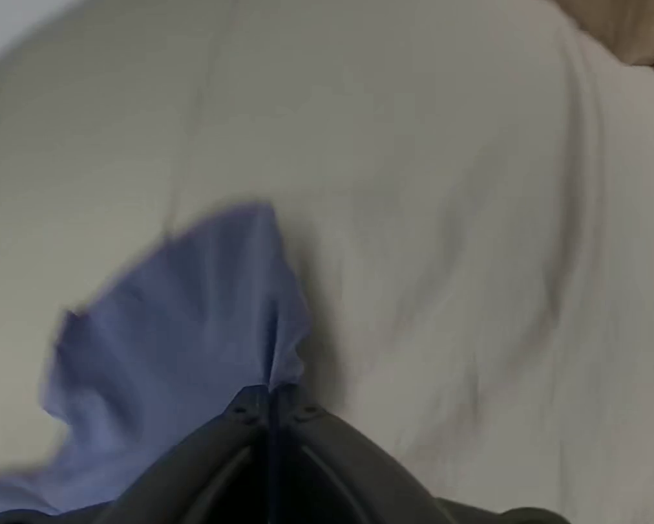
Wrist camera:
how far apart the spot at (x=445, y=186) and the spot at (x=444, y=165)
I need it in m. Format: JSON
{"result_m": 0.015}
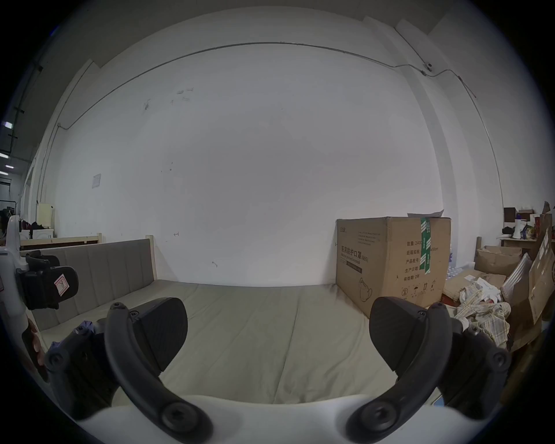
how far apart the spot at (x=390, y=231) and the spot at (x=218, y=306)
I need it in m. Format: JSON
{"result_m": 0.949}
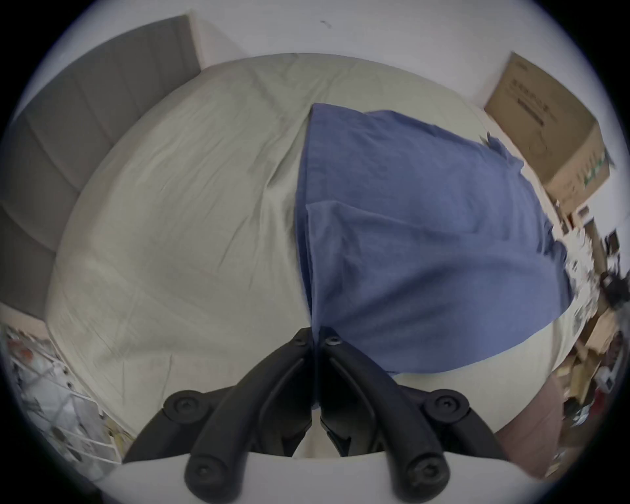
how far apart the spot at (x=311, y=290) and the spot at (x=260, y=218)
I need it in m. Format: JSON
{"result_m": 0.080}
